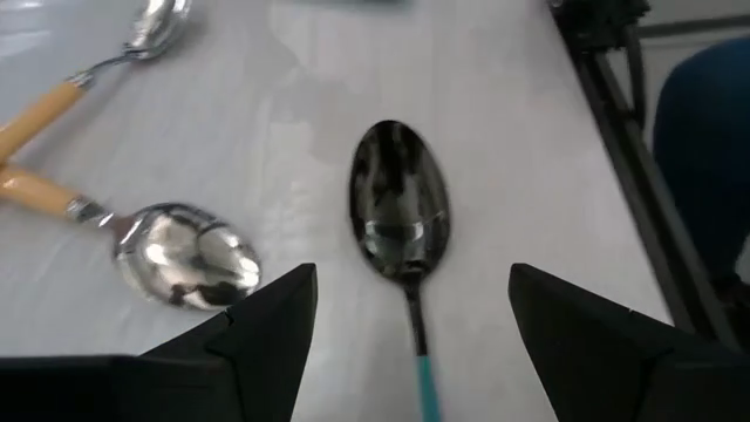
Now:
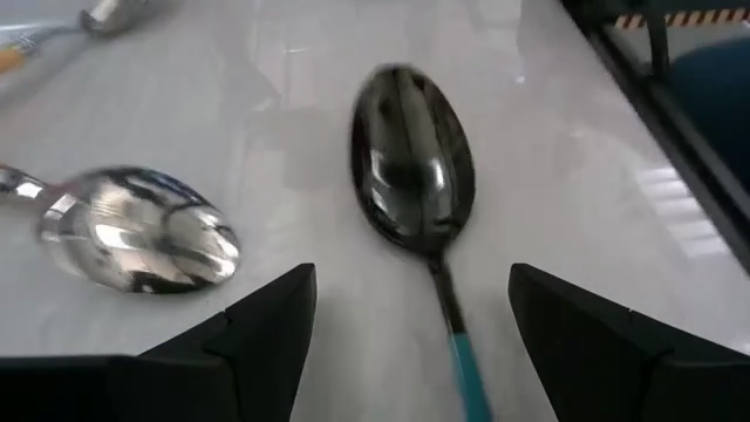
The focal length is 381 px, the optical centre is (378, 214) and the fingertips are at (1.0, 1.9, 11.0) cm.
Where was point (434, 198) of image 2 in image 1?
[412, 245]
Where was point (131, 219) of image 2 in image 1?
[173, 242]
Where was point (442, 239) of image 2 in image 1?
[416, 274]
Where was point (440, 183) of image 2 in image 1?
[417, 234]
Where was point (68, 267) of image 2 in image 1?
[133, 283]
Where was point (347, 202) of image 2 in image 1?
[345, 233]
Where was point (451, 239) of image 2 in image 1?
[426, 273]
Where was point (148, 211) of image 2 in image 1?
[186, 235]
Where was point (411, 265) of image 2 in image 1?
[391, 291]
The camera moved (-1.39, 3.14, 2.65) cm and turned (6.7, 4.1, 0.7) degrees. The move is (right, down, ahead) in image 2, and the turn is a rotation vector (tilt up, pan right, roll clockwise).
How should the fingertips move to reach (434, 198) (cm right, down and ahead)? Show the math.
Same point in image 1: (412, 245)
Lens distortion: small
With the camera's turn undone = (412, 245) rotated by (-6.7, -4.1, -0.7) degrees = (386, 290)
Parallax in y = 290 − 198 = 92 px
Pixels from centre = 290 − 214 = 76 px
Depth = (focal length × move down − pixels from centre × move ahead) ÷ parallax = (381 × 3.14 − 76 × 2.65) ÷ 92 = (1196.34 − 201.4) ÷ 92 = 994.94 ÷ 92 = 10.8 cm
Right of the camera = (x − centre x) × depth ÷ focal length = (434 − 378) × 10.8 ÷ 381 = 1.6 cm
Down from the camera = (y − centre y) × depth ÷ focal length = (198 − 214) × 10.8 ÷ 381 = -0.5 cm
From the fingertips = (right, down, depth) − fingertips = (1.6, -0.5, 10.8) − (1.0, 1.9, 11.0) = (0.6, -2.4, -0.2) cm
Would closing now pinch that exact spot? no
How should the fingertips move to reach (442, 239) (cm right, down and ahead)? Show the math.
Same point in image 1: (416, 274)
Lens distortion: small
With the camera's turn undone = (416, 274) rotated by (-6.7, -4.1, -0.7) degrees = (390, 320)
Parallax in y = 320 − 239 = 81 px
Pixels from centre = 320 − 214 = 106 px
Depth = (focal length × move down − pixels from centre × move ahead) ÷ parallax = (381 × 3.14 − 106 × 2.65) ÷ 81 = (1196.34 − 280.9) ÷ 81 = 915.44 ÷ 81 = 11.3 cm
Right of the camera = (x − centre x) × depth ÷ focal length = (442 − 378) × 11.3 ÷ 381 = 1.9 cm
Down from the camera = (y − centre y) × depth ÷ focal length = (239 − 214) × 11.3 ÷ 381 = 0.7 cm
From the fingertips = (right, down, depth) − fingertips = (1.9, 0.7, 11.3) − (1.0, 1.9, 11.0) = (0.9, -1.2, 0.3) cm
Would closing now pinch that exact spot? maybe
